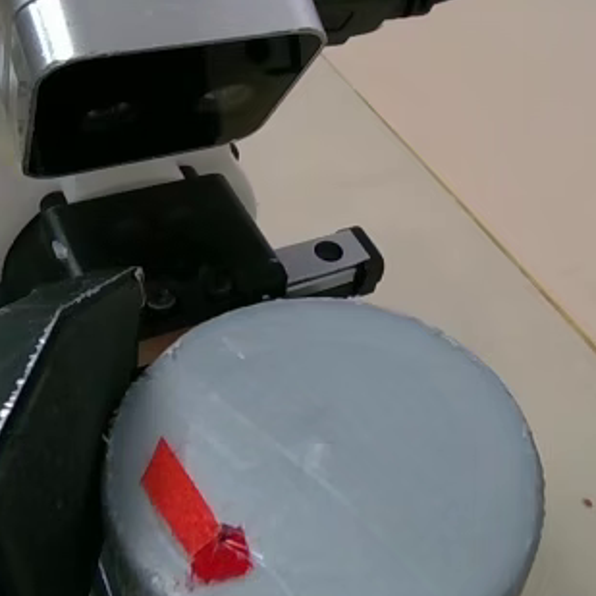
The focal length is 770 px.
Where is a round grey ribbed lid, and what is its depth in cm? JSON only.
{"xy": [328, 431], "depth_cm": 8.1}
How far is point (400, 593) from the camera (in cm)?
6.8
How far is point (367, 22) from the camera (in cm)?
13.7
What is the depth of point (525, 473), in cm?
7.9
